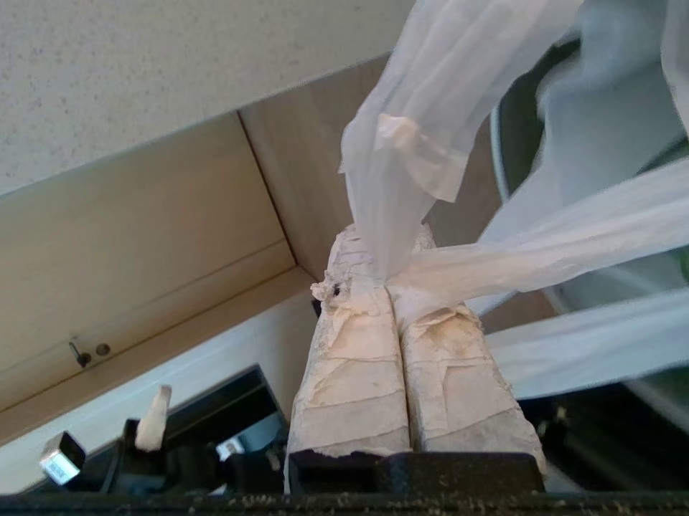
Question: Depth reading at point (73, 356), in feet?
Answer: 6.7

Question: How far off is point (68, 242) from whoever took this picture, in feet?
Answer: 6.4

Question: Give me the depth of point (227, 325). Answer in feet.
Answer: 6.9

Question: Could you tell me how far apart point (73, 356) and point (258, 255) really are, in feet?
Answer: 3.1

